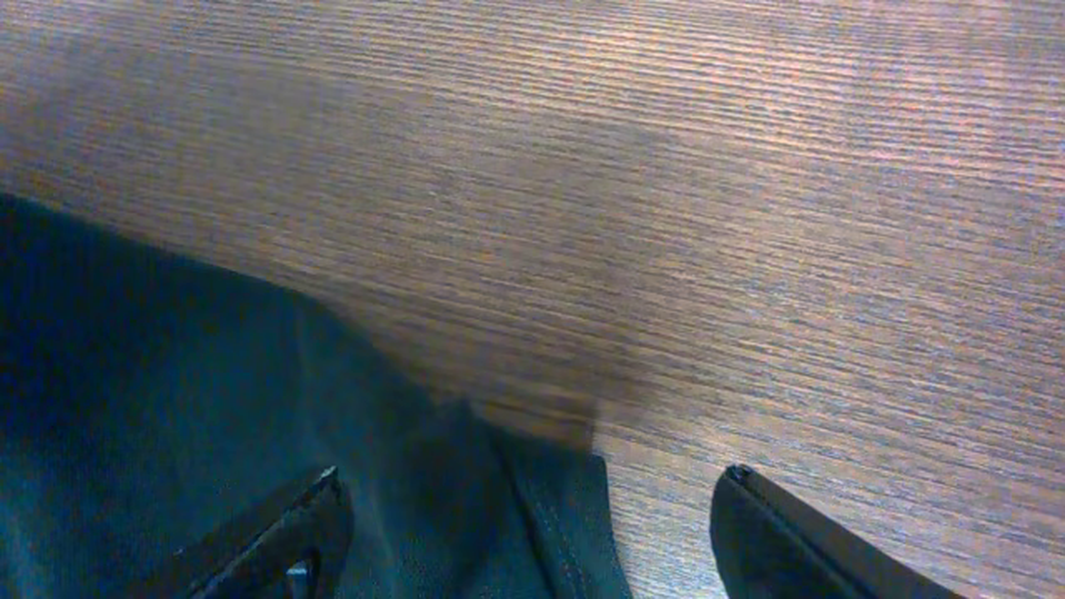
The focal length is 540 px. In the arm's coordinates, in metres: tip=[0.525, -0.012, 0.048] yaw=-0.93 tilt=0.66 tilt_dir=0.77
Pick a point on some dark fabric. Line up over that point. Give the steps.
Dark fabric: at (190, 385)
Where the gripper would land: (546, 470)
Offset right in the image ≈ -0.107 m
Offset up in the image ≈ 0.022 m
Image right, in the arm's axes = (cos(yaw), sin(yaw)) = (cos(-0.93), sin(-0.93)) = (0.598, -0.802)
Image up, in the arm's axes = (-sin(yaw), cos(yaw)) = (0.802, 0.598)
Move = offset right × image right + offset up × image up = -0.107 × (0.598, -0.802) + 0.022 × (0.802, 0.598) = (-0.046, 0.099) m
Target = tip + move = (0.525, -0.012) + (-0.046, 0.099) = (0.479, 0.087) m
Length of the move = √((-0.046)² + 0.099²) = 0.109 m
Lined up before moving (within 0.02 m)? 0.109 ≥ 0.02, so no
